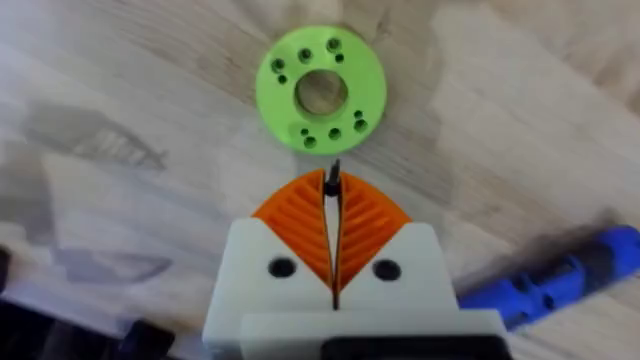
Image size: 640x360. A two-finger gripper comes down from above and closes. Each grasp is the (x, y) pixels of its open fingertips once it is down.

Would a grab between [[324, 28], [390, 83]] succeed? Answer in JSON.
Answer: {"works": false, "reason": "finger_hits_object"}

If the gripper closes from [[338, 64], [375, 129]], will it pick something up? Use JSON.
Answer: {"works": false, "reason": "finger_hits_object"}

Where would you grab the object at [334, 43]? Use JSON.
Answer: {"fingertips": [[245, 81], [317, 89]]}

